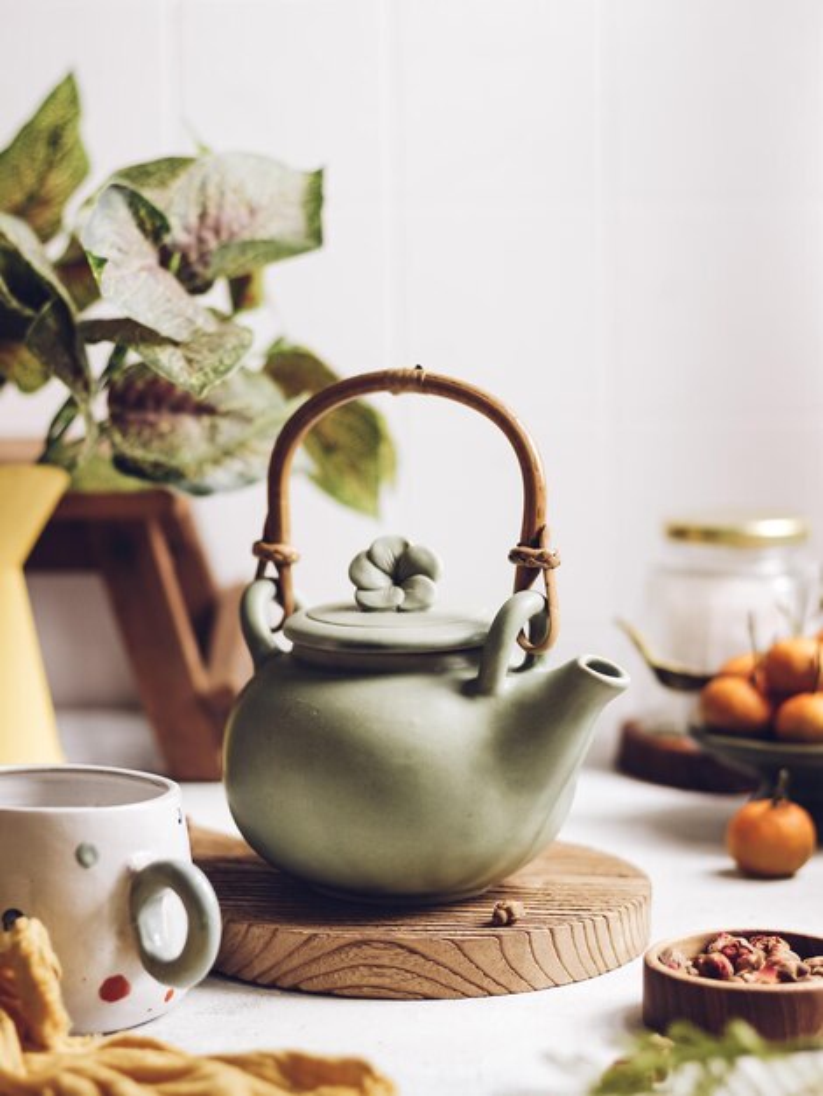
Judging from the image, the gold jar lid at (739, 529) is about 3.0 inches long.
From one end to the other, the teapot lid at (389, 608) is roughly 3.2 inches.
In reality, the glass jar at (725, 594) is 3.3 inches wide.
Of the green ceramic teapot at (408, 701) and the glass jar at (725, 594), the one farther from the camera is the glass jar.
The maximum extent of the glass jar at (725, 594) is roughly 4.7 inches.
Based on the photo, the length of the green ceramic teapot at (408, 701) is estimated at 8.2 inches.
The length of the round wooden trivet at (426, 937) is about 6.6 inches.
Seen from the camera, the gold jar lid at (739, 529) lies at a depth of 55.7 inches.
